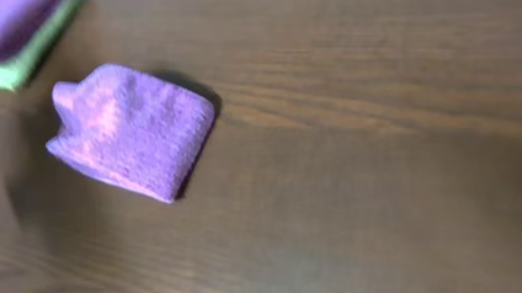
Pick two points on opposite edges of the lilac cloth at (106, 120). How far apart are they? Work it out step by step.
Physical size ≈ 15.2 cm
Edge pixels: (54, 101), (196, 154)
Apparent size = √((196 − 54)² + (154 − 101)²) = 152 px
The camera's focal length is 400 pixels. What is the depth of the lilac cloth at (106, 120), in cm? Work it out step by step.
Distance = focal length × physical size / apparent size = 400 × 15.2 / 152 = 40.0 cm
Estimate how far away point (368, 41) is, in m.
0.390
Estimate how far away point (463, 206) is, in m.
0.316
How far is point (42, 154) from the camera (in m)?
0.461
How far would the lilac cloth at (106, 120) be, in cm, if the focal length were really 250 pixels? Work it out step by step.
Distance = focal length × physical size / apparent size = 250 × 15.2 / 152 = 25.0 cm
